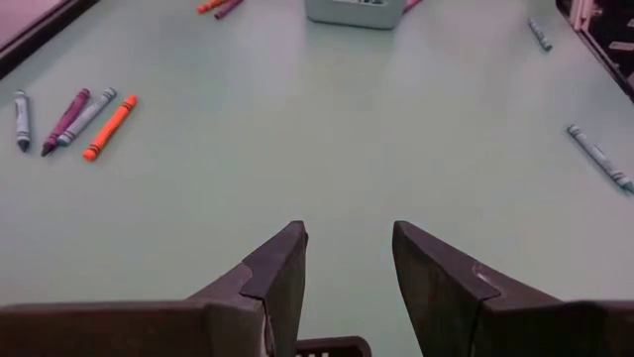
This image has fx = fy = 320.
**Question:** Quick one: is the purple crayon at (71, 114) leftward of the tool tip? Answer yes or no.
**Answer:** yes

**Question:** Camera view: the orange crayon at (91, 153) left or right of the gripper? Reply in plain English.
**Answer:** Left for the orange crayon at (91, 153).

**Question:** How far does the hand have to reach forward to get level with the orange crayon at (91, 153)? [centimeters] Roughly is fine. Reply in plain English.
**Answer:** The orange crayon at (91, 153) is 17 cm ahead.

